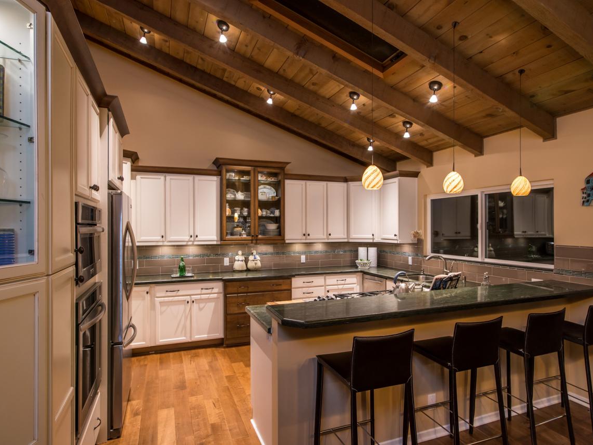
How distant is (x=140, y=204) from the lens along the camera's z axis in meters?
4.31

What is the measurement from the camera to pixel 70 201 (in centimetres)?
153

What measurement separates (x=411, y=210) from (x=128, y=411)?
12.9 feet

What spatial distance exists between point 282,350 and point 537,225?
9.56 ft

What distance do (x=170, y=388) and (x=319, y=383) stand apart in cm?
195

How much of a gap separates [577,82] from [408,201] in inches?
91.9

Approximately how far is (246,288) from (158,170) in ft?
6.14

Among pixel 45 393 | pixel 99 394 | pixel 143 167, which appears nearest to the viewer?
pixel 45 393

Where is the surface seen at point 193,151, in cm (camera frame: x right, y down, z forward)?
(-144, -99, 484)

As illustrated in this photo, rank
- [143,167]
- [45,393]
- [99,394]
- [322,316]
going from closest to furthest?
1. [45,393]
2. [322,316]
3. [99,394]
4. [143,167]

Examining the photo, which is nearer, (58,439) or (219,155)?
(58,439)

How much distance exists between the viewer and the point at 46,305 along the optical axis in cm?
125

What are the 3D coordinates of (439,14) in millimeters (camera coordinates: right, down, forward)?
(981, -1419, 2351)

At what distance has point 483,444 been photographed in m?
2.42

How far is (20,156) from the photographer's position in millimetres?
1191

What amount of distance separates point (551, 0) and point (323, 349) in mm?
2387

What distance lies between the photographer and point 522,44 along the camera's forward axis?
2.45 m

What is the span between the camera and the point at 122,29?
3.95 meters

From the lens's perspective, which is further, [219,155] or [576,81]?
[219,155]

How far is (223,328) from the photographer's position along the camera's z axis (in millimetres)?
4399

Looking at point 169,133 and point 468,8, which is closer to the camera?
point 468,8

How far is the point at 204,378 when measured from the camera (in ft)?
11.6

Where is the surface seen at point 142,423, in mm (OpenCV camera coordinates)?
(-1220, 1588, 2739)
